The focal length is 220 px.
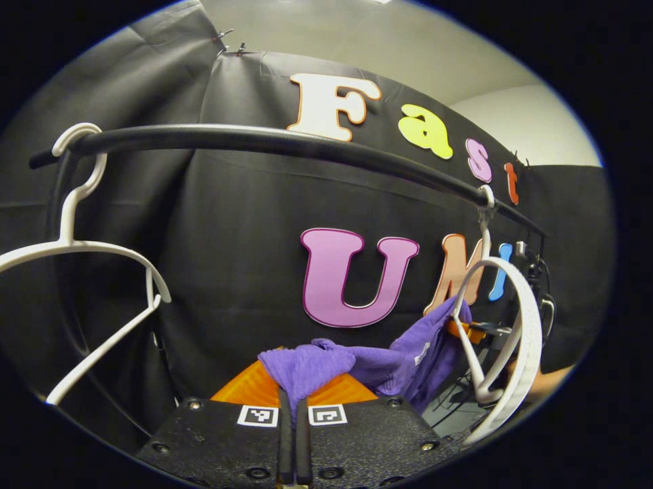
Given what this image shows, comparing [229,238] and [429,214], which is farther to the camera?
[429,214]

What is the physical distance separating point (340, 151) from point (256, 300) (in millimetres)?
426

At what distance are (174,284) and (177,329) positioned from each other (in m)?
0.13

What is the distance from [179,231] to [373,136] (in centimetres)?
55.3

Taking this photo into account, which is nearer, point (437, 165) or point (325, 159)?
point (325, 159)

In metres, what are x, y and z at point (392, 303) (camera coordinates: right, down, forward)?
(0.188, 0.185, 0.570)

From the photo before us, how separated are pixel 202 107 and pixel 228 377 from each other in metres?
0.81

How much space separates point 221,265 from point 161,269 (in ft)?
0.46

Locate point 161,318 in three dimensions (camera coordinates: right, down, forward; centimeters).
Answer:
(-37.4, 19.9, 36.7)

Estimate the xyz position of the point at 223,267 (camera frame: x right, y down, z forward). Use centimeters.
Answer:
(-21.5, 5.5, 41.7)

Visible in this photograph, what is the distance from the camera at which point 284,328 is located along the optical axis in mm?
478

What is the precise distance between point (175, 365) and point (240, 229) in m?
0.45

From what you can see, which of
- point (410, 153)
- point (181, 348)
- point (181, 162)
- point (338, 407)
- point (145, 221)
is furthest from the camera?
point (410, 153)

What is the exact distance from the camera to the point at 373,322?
22.07 inches

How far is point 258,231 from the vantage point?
43.9cm

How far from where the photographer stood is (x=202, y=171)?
0.39 m

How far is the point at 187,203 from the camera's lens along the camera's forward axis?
378 mm

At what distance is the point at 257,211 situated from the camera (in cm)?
43.6

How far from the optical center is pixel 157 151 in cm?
27.5

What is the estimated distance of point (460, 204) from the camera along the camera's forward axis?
0.62 meters

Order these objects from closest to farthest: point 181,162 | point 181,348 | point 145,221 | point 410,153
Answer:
point 145,221 → point 181,162 → point 181,348 → point 410,153

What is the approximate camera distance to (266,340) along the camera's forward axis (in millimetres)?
464

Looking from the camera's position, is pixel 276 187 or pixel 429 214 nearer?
pixel 276 187
